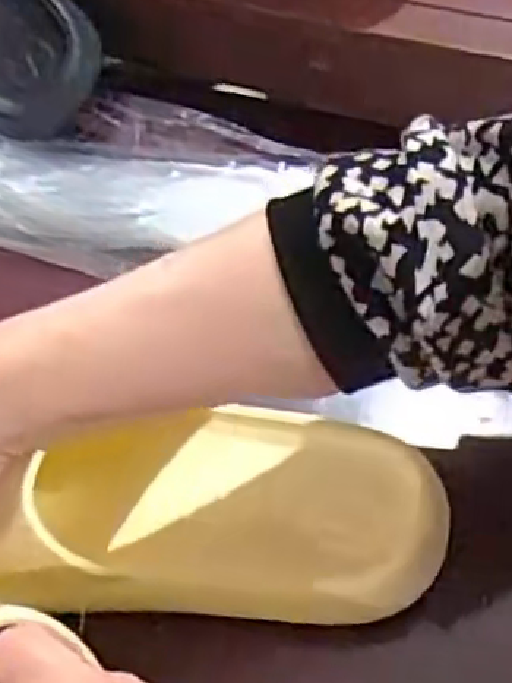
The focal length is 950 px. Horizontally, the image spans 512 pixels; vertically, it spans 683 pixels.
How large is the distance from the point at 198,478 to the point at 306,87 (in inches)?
11.26

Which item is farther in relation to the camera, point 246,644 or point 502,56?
point 502,56

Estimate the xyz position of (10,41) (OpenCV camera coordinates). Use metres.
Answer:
(-0.151, -0.187, 0.606)

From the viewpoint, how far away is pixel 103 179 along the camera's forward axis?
0.557 metres

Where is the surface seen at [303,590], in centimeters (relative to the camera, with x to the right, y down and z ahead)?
(1.9, 9.3, 36.4)

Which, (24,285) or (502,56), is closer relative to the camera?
(502,56)

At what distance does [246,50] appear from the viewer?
594 mm

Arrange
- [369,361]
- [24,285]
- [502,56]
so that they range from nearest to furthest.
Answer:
[369,361]
[502,56]
[24,285]

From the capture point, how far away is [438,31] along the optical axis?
50.1 centimetres

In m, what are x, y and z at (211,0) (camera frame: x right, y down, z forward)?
(-0.026, -0.207, 0.573)

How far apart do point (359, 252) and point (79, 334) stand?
0.098 metres

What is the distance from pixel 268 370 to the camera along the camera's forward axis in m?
0.341

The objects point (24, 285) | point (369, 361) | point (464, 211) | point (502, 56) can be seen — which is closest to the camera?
point (464, 211)

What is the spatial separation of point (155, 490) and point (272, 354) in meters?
0.115

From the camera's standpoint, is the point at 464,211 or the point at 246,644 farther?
the point at 246,644

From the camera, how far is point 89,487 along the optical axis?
46.9 centimetres

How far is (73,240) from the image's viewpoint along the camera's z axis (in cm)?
54.5

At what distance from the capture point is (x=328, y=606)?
1.201 feet

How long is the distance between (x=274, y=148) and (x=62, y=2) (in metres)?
0.179

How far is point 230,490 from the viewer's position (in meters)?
0.415

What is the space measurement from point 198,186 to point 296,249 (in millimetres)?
193

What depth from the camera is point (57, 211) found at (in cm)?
55.7

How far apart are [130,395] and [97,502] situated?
0.148 m
